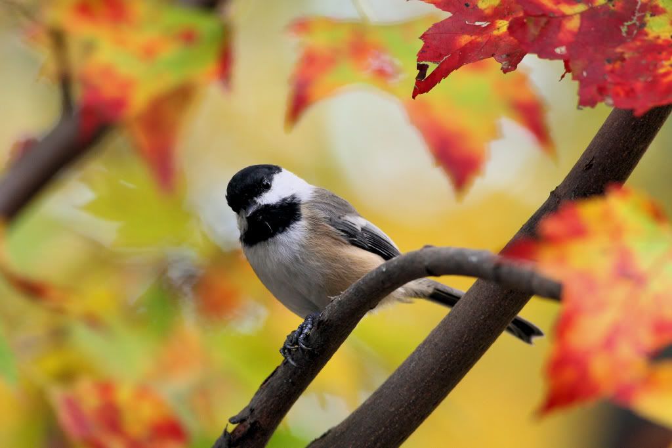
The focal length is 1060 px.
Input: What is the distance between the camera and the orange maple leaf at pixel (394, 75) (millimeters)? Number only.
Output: 355
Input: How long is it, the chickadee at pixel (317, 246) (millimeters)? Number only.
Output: 129
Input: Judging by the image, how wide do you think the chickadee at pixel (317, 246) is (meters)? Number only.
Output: 0.063
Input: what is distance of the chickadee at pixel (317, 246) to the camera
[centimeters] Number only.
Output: 40.1
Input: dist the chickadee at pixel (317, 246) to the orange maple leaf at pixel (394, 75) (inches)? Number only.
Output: 3.1
